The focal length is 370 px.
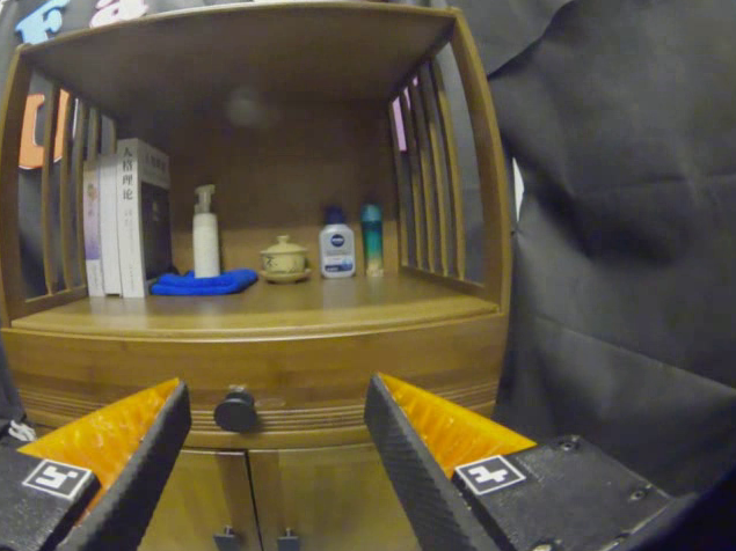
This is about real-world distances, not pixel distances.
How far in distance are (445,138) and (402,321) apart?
26.9 centimetres

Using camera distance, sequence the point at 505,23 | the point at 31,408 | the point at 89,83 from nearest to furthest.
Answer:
the point at 31,408
the point at 89,83
the point at 505,23

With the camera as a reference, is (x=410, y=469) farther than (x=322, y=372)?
No

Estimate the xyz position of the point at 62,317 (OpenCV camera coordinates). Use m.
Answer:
(-0.334, 0.068, 0.313)

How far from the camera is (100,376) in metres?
0.28

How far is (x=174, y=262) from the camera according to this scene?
620mm

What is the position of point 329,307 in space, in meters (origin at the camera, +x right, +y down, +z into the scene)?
(-0.043, 0.042, 0.426)

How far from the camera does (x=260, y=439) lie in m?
0.33

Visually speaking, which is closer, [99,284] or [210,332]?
[210,332]

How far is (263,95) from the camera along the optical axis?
54.8cm

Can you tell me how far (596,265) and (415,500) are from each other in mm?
830

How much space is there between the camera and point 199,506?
0.32 metres

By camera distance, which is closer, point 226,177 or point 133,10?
point 226,177

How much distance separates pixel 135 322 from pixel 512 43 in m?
1.09

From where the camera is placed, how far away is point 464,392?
36.3cm

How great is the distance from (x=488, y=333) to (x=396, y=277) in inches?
11.11

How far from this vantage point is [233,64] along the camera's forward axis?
1.352 ft

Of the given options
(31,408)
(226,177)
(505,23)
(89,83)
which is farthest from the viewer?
(505,23)

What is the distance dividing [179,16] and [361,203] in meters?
0.48

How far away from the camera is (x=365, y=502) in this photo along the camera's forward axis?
35.8 centimetres

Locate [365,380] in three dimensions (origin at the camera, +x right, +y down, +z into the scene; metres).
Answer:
(0.002, 0.113, 0.339)

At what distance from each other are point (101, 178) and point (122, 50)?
229 mm

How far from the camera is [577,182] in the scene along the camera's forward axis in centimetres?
73.3
